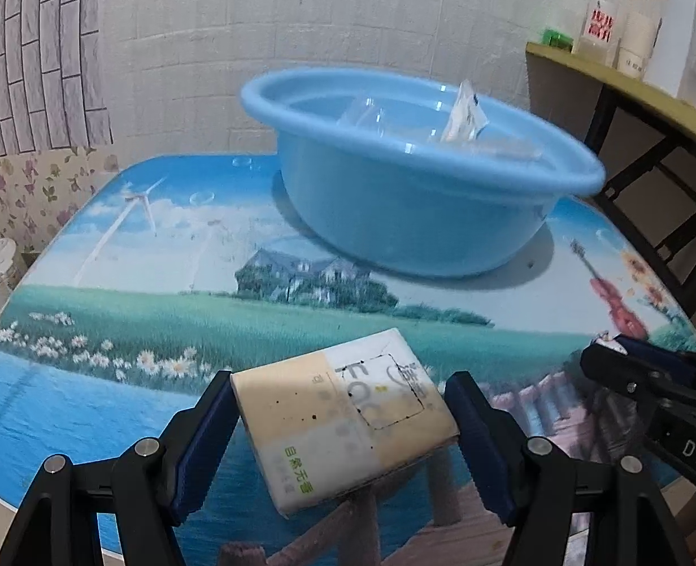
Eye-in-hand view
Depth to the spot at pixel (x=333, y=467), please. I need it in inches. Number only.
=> 3.5
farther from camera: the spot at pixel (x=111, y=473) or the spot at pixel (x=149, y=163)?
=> spot at pixel (x=149, y=163)
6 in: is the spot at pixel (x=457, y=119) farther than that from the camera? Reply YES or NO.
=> YES
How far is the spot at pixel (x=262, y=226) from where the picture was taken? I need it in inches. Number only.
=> 9.5
